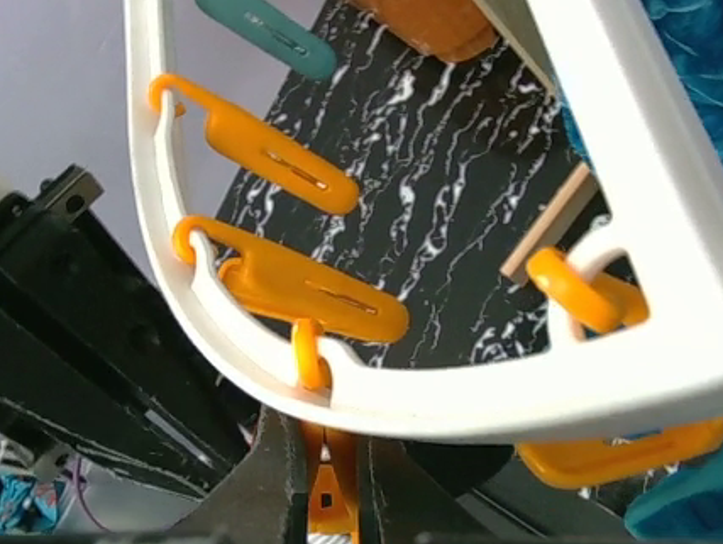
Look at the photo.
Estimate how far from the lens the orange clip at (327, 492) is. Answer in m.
0.120 m
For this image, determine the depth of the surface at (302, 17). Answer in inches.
36.9 in
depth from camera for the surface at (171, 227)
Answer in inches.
6.5 in
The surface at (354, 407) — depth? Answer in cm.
10.5 cm
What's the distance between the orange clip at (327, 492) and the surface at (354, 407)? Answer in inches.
1.0 in
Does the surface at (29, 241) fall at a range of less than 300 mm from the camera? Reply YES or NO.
YES
